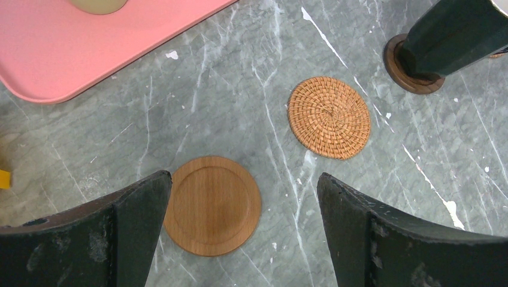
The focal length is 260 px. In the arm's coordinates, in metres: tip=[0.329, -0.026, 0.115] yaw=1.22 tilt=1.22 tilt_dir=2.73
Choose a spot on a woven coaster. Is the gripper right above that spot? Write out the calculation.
Woven coaster: at (329, 112)
Spot straight below the gripper: (228, 197)
Error right in the image ≈ 0.107 m
Error up in the image ≈ 0.098 m
Image right, in the arm's axes = (cos(yaw), sin(yaw)) = (cos(1.22), sin(1.22)) = (0.344, 0.939)
Image up, in the arm's axes = (-sin(yaw), cos(yaw)) = (-0.939, 0.344)
Move = error right × image right + error up × image up = 0.107 × (0.344, 0.939) + 0.098 × (-0.939, 0.344) = (-0.055, 0.134) m
New position = tip + move = (0.329, -0.026) + (-0.055, 0.134) = (0.274, 0.108) m
Length of the move = √((-0.055)² + 0.134²) = 0.145 m
Lined up (within 0.02 m)? 0.145 ≥ 0.02, so no
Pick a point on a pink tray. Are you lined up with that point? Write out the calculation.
Pink tray: at (67, 46)
Spot straight below the gripper: (228, 197)
Error right in the image ≈ -0.168 m
Error up in the image ≈ 0.142 m
Image right, in the arm's axes = (cos(yaw), sin(yaw)) = (cos(1.22), sin(1.22)) = (0.344, 0.939)
Image up, in the arm's axes = (-sin(yaw), cos(yaw)) = (-0.939, 0.344)
Move = error right × image right + error up × image up = -0.168 × (0.344, 0.939) + 0.142 × (-0.939, 0.344) = (-0.191, -0.109) m
New position = tip + move = (0.329, -0.026) + (-0.191, -0.109) = (0.138, -0.135) m
Length of the move = √((-0.191)² + (-0.109)²) = 0.220 m
Lined up (within 0.02 m)? 0.220 ≥ 0.02, so no
